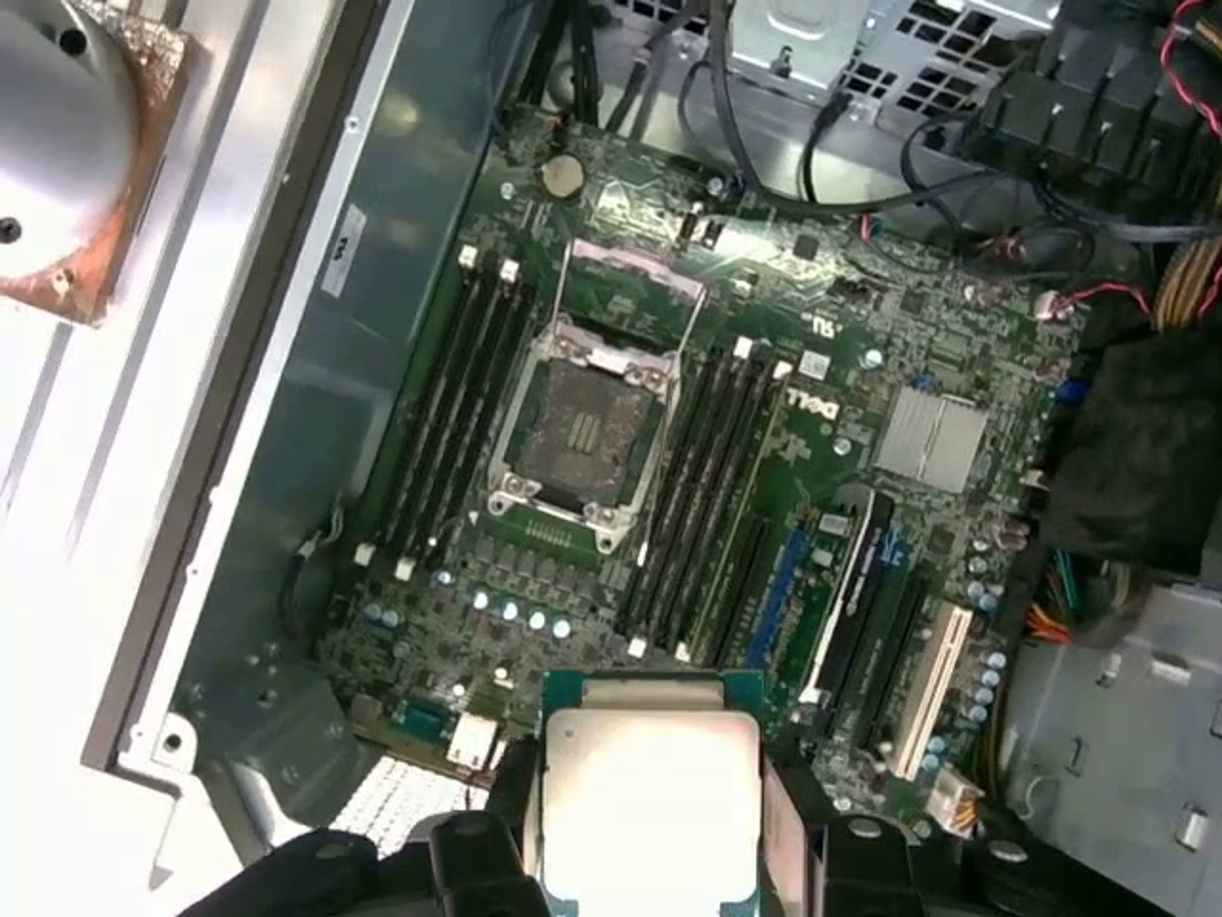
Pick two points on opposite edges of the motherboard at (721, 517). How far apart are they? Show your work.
Actual size ≈ 30.6 cm
Edge pixels: (396, 407), (995, 610)
Apparent size = √((995 − 396)² + (610 − 407)²) = 632 px
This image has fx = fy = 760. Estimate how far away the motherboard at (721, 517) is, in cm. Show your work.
Depth = focal length × actual size / apparent size = 760 × 30.6 / 632 = 36.8 cm
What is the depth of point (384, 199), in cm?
27.6
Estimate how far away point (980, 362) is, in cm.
37.0
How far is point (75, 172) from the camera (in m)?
0.35
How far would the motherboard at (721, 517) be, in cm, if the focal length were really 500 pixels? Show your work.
Depth = focal length × actual size / apparent size = 500 × 30.6 / 632 = 24.2 cm
